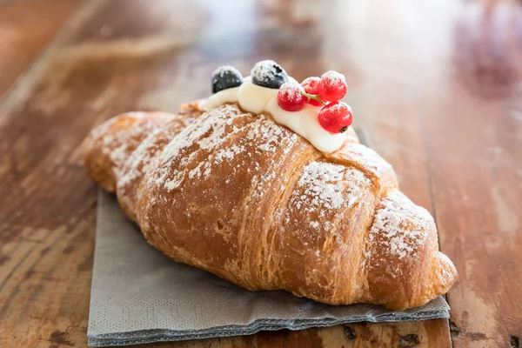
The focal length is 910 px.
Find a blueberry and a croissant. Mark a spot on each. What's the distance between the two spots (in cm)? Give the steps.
Blueberry: pixel (269, 74), depth ~ 36.3 cm
Croissant: pixel (271, 205), depth ~ 33.7 cm
Gap across the image ~ 5.1 cm
Depth gap = 36.3 - 33.7 = 2.6 cm
Distance = sqrt(gap across the image**2 + depth gap**2) = sqrt(5.1**2 + 2.6**2) = 5.7 cm
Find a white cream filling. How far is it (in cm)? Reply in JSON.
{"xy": [281, 117], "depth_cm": 35.3}
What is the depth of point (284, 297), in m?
0.349
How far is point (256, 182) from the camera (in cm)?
33.9
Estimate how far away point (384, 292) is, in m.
0.333
